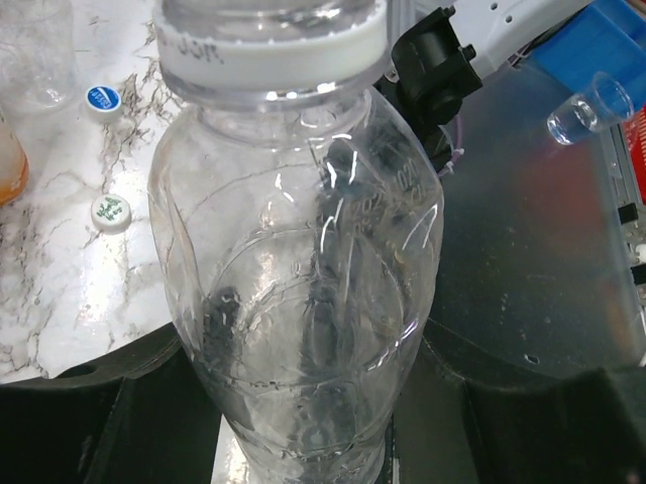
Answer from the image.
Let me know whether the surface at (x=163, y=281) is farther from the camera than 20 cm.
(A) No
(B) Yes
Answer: B
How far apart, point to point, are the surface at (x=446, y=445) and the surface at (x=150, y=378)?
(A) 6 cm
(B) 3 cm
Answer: A
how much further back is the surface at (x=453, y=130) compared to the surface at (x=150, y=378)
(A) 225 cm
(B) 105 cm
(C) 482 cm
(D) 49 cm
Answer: D
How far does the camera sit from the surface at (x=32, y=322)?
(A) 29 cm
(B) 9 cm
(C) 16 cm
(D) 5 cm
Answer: A
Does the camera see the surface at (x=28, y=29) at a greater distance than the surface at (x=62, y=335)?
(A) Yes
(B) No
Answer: A
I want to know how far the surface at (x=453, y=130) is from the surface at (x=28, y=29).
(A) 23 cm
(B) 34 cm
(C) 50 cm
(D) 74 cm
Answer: C
